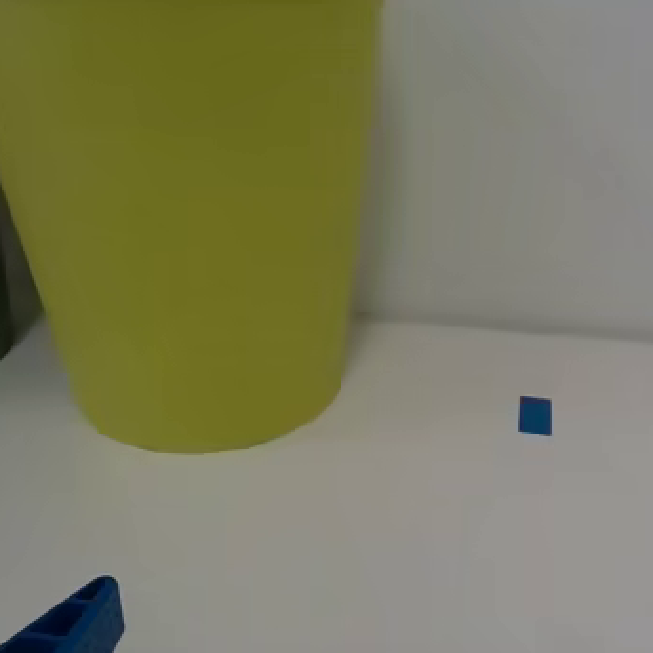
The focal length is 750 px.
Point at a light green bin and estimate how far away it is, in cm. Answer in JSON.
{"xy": [200, 183], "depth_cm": 30.5}
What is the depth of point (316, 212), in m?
0.343
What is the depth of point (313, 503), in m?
0.360
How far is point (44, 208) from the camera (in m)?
0.317
